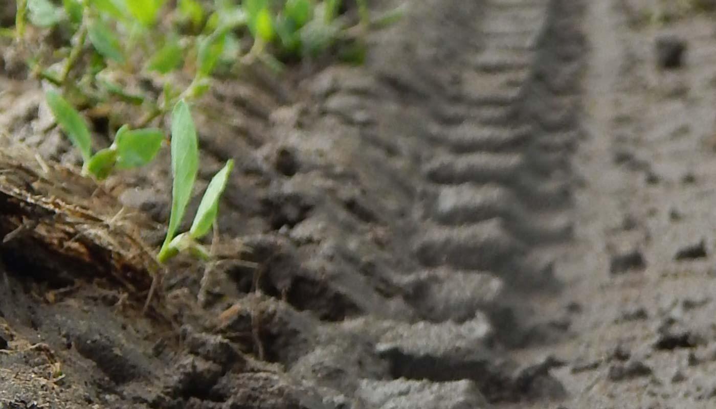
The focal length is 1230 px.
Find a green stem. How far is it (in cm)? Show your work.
Position in the image: (75, 51)
Endpoints: (62, 83), (84, 20)
Span in the image = √((84 - 62)² + (83 - 20)²) = 67 px
Real span ≈ 1.5 cm
Distance = focal length · real span / span in the image = 1230 · 1.5 / 67 = 27.5 cm
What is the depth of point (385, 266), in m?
0.270
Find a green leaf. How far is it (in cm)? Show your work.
Position in the image: (180, 169)
Endpoints: (168, 258), (184, 101)
Span in the image = √((184 - 168)² + (258 - 101)²) = 158 px
Real span ≈ 3.0 cm
Distance = focal length · real span / span in the image = 1230 · 3.0 / 158 = 23.4 cm
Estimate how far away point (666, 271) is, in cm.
28.0
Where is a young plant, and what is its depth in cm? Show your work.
Position in the image: (185, 188)
Endpoints: (182, 99), (189, 253)
Span in the image = √((189 - 182)² + (253 - 99)²) = 154 px
Real span ≈ 2.9 cm
Distance = focal length · real span / span in the image = 1230 · 2.9 / 154 = 23.2 cm
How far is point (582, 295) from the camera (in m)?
0.281
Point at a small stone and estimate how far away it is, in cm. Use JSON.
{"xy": [628, 370], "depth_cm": 25.4}
